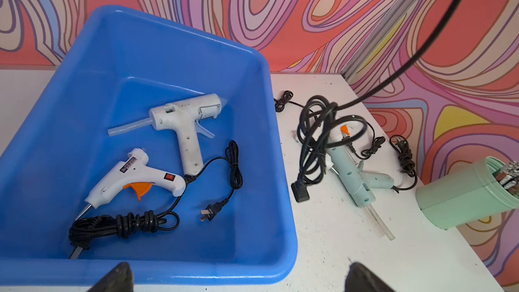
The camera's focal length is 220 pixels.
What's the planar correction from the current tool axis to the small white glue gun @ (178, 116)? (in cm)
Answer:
Left by 11.0 cm and down by 4.6 cm
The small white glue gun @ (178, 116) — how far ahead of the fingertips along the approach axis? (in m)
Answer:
0.329 m
